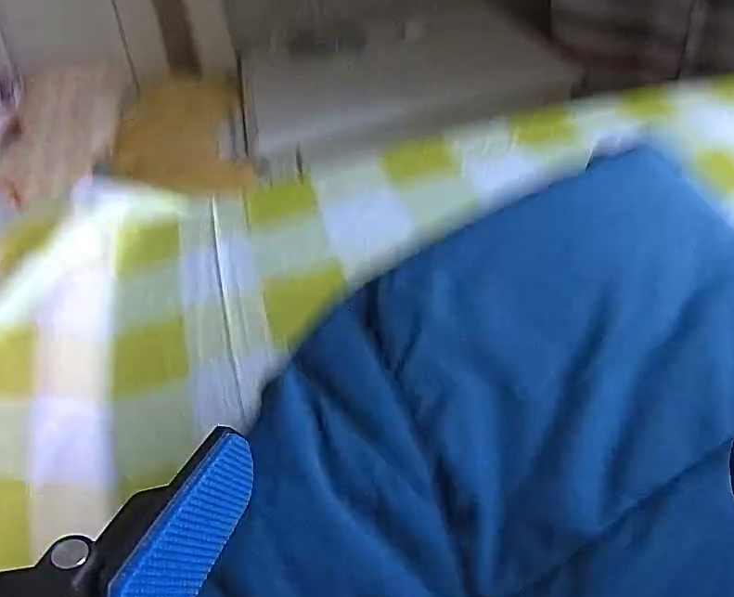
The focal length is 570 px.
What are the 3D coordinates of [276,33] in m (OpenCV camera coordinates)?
(-0.197, -0.507, 1.031)

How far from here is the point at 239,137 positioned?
80.9 centimetres

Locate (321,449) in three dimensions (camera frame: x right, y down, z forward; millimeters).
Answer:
(-22, 68, 254)

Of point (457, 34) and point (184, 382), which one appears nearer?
point (184, 382)

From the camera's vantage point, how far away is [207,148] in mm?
802

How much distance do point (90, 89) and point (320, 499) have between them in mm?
909

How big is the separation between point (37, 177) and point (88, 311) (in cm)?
47.3

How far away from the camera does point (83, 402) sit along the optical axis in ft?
1.07

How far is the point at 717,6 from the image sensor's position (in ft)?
2.03

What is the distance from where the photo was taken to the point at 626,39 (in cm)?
81.1

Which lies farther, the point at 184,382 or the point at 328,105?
the point at 328,105

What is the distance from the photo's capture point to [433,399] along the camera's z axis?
0.26m

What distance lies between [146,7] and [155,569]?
1079mm

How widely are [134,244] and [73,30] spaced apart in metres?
0.75

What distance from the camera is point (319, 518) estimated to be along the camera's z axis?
23.5 centimetres

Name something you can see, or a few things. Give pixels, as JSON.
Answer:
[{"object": "blue padded jacket", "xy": [536, 402]}]

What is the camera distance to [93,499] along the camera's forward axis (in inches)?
11.17

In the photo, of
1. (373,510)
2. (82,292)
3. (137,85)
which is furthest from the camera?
(137,85)
